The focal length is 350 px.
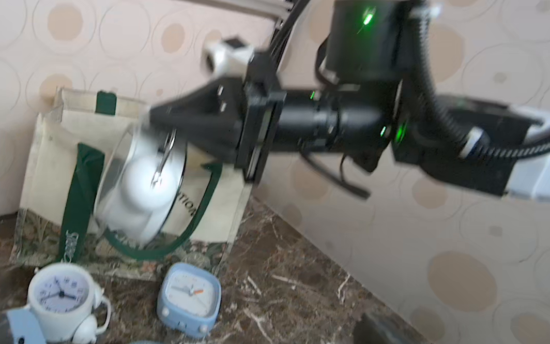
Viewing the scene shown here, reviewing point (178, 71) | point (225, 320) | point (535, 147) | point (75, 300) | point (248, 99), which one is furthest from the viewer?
point (178, 71)

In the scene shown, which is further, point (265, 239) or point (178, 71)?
point (265, 239)

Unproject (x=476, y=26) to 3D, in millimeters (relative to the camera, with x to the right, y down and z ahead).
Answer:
(337, -243, 696)

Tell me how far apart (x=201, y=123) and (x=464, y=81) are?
0.60 m

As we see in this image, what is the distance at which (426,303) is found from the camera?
82.0 centimetres

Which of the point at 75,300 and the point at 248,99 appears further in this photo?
the point at 75,300

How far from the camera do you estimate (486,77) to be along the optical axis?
27.68 inches

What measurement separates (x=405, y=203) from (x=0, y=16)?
80.1 centimetres

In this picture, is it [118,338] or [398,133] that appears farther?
[118,338]

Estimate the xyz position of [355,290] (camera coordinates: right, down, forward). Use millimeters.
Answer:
(145, 214, 775)

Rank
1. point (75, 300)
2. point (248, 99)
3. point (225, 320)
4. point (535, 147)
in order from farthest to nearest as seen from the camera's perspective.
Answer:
point (225, 320), point (75, 300), point (535, 147), point (248, 99)

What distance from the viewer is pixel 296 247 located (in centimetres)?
81.4

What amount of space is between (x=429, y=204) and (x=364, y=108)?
534 millimetres

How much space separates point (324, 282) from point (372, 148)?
1.578 feet

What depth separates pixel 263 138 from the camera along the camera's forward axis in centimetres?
28.8

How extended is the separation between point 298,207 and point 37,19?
28.35 inches

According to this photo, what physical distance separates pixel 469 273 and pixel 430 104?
57.9 centimetres

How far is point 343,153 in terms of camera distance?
12.97 inches

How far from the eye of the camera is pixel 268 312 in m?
0.62

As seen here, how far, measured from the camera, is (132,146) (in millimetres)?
285

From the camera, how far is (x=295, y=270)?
0.74 metres

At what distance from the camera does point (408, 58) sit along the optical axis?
0.30 m

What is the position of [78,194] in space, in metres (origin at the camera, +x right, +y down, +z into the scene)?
(-0.260, 0.031, 0.419)
